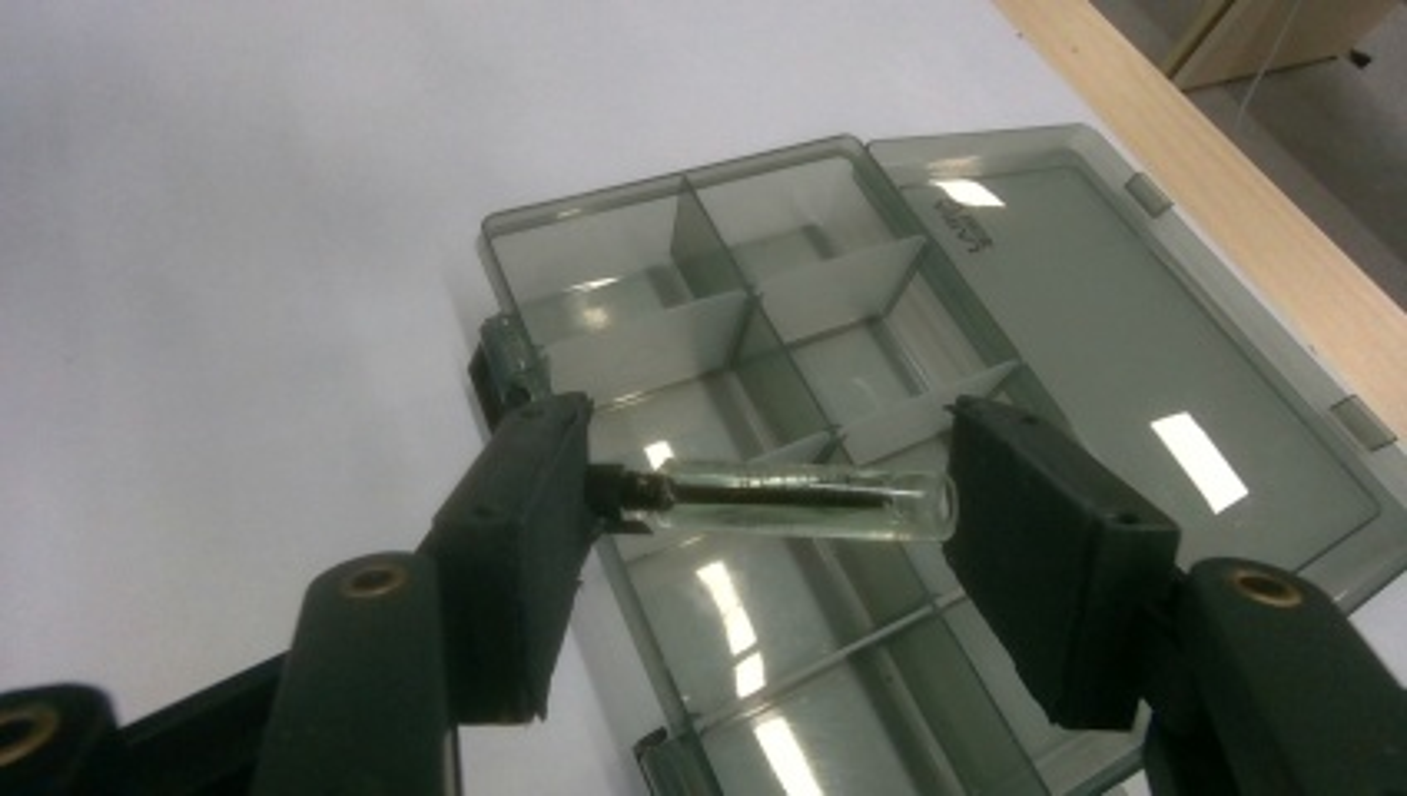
Please, the length of the small green glassy tube?

Maybe 3.9 cm.

From where this photo was taken, how far away is the small green glassy tube?

Approximately 8.4 cm.

